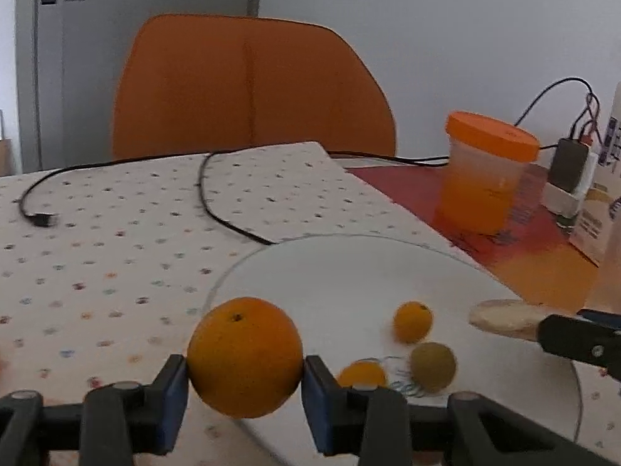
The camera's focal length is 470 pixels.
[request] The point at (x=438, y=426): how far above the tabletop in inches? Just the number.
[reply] 4.3
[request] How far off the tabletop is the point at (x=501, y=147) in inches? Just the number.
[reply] 3.6
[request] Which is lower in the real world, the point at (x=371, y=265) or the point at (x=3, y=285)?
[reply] point at (x=3, y=285)
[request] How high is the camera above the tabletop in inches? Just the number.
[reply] 7.1
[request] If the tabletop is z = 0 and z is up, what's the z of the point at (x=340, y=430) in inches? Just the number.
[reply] 4.0
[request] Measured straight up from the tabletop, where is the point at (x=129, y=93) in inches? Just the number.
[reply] 1.7
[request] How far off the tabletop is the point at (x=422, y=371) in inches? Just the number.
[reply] 0.7
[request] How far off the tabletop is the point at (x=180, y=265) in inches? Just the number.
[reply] 0.0
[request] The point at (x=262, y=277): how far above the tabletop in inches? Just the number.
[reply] 1.3
